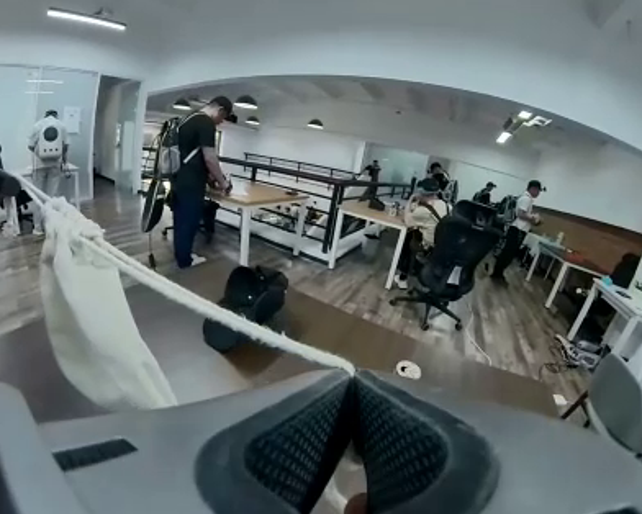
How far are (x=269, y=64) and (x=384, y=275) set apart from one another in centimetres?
299.8

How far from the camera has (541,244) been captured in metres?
3.279

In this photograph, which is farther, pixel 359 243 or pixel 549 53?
pixel 359 243

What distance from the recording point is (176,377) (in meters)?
0.429

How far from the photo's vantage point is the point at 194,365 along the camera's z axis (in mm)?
474

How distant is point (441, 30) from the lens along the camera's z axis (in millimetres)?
1663

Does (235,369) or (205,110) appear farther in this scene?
(205,110)

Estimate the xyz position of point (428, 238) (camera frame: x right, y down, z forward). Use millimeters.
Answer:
(950, -166, 2064)

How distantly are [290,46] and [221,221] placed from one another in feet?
8.431

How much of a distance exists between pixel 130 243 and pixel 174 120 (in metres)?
1.645

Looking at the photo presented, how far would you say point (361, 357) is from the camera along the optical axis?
1.884 feet

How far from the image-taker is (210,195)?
211.2 cm

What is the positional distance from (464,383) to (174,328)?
715 millimetres

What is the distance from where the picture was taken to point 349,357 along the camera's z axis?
22.47 inches

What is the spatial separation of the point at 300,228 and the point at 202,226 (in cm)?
141.6

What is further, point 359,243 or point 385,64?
point 359,243

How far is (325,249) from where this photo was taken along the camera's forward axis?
3.010 meters

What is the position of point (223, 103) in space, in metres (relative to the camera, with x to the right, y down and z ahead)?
(-0.823, -1.226, 1.789)

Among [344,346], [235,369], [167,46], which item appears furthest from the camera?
[167,46]

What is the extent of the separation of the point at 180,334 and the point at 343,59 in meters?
2.861

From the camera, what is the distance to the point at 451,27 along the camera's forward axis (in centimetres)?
160.8

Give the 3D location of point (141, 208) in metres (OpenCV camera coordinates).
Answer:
(-3.055, -0.782, 3.786)

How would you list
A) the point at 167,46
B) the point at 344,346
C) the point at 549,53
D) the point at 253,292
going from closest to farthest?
the point at 344,346, the point at 253,292, the point at 549,53, the point at 167,46
